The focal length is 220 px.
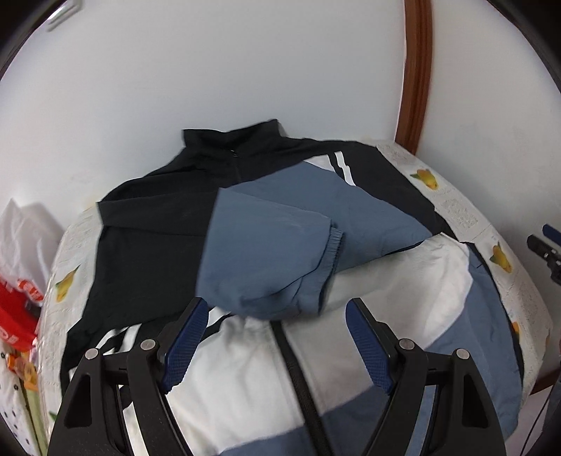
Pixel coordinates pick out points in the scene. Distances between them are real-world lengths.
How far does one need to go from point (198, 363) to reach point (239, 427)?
0.068m

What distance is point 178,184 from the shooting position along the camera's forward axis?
346mm

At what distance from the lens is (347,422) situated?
119 mm

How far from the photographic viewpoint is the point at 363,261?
237mm

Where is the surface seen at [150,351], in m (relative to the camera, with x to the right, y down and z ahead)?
(-0.047, 0.041, 0.064)

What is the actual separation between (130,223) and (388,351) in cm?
35.1

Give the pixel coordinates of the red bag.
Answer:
(18, 316)

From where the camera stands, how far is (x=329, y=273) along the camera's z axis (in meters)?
0.204

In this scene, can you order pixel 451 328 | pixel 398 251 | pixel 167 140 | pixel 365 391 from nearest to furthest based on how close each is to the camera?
1. pixel 365 391
2. pixel 451 328
3. pixel 398 251
4. pixel 167 140

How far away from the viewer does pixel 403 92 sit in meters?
0.394

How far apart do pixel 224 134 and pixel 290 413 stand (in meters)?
0.442

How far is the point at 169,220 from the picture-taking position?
284mm

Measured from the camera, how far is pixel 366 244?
0.801 ft

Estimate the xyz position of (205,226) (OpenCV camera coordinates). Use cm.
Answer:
(-9.4, -2.2, 27.8)

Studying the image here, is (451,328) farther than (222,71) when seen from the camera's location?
No

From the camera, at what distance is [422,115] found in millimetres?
395

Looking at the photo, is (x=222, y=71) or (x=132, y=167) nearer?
(x=222, y=71)

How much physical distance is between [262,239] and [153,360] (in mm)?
186
